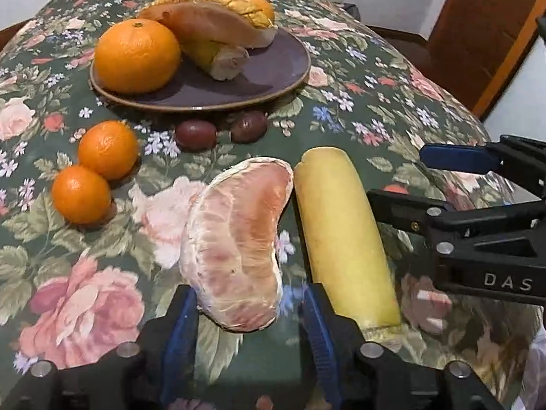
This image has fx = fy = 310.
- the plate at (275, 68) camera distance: 24.5 centimetres
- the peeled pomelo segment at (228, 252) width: 4.1 centimetres
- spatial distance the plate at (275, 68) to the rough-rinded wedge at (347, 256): 19.1 centimetres
